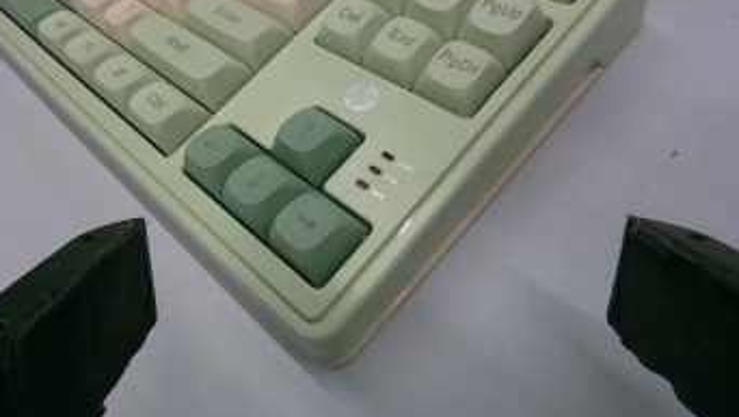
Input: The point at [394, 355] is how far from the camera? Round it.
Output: Approx. 12 centimetres
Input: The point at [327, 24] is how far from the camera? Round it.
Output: Approx. 14 centimetres
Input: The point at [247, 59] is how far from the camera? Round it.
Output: Approx. 14 centimetres
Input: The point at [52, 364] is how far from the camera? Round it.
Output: Approx. 6 centimetres
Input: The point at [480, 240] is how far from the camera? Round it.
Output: Approx. 13 centimetres
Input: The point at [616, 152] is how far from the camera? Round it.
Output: Approx. 14 centimetres
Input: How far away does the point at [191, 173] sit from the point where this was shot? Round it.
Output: Approx. 13 centimetres
